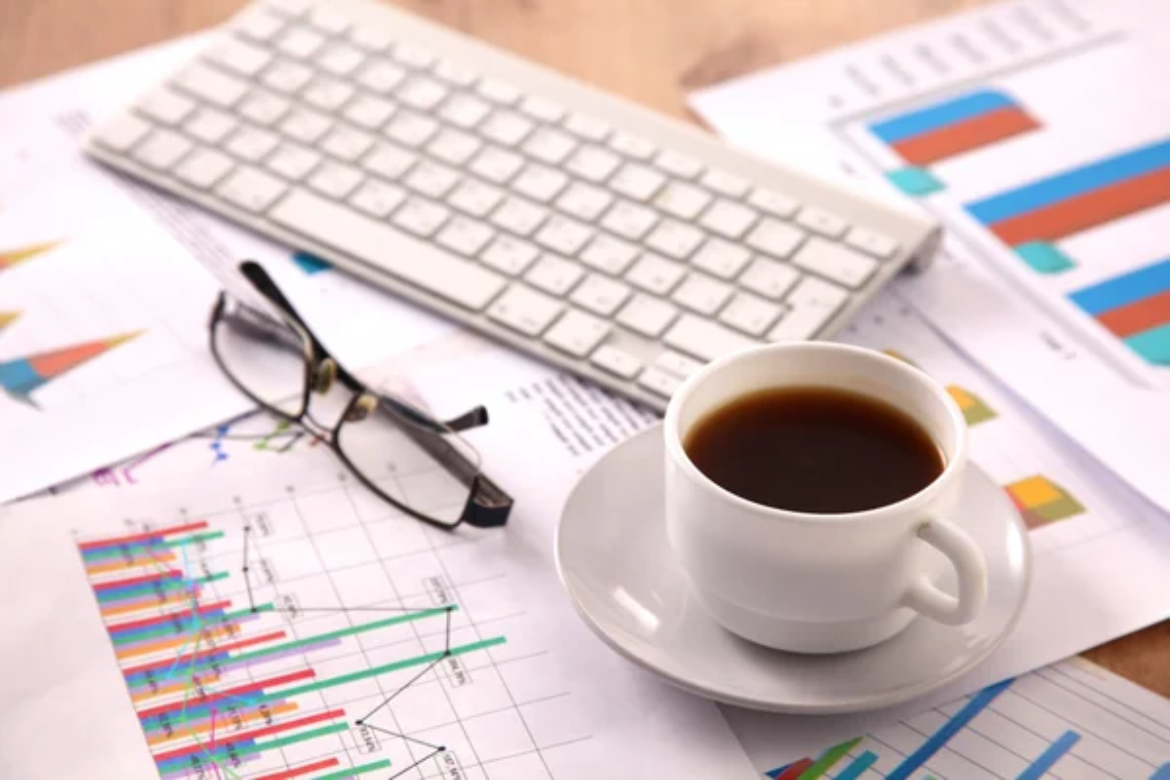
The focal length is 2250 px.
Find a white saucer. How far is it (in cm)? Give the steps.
Position in the image: (740, 667)
Endpoints: (556, 562), (1001, 640)
Size in pixels = sqrt((1001 - 556)^2 + (640 - 562)^2) = 452 px
Physical size ≈ 14.0 cm
Distance = focal length * physical size / size in pixels = 2250 * 14.0 / 452 = 69.7 cm
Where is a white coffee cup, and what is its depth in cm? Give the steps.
Position in the image: (819, 550)
Endpoints: (679, 390), (956, 624)
Size in pixels = sqrt((956 - 679)^2 + (624 - 390)^2) = 363 px
Physical size ≈ 10.7 cm
Distance = focal length * physical size / size in pixels = 2250 * 10.7 / 363 = 66.3 cm
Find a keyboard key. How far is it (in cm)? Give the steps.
Position in the image: (387, 250)
Endpoints: (277, 203), (496, 295)
Size in pixels = sqrt((496 - 277)^2 + (295 - 203)^2) = 238 px
Physical size ≈ 9.0 cm
Distance = focal length * physical size / size in pixels = 2250 * 9.0 / 238 = 85.1 cm
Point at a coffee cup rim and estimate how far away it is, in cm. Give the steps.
Position in the image: (792, 513)
Endpoints: (663, 420), (964, 447)
Size in pixels = sqrt((964 - 663)^2 + (447 - 420)^2) = 302 px
Physical size ≈ 8.9 cm
Distance = focal length * physical size / size in pixels = 2250 * 8.9 / 302 = 66.3 cm
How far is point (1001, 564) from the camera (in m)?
0.70
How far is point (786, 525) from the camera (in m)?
0.65
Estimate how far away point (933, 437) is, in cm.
68.3
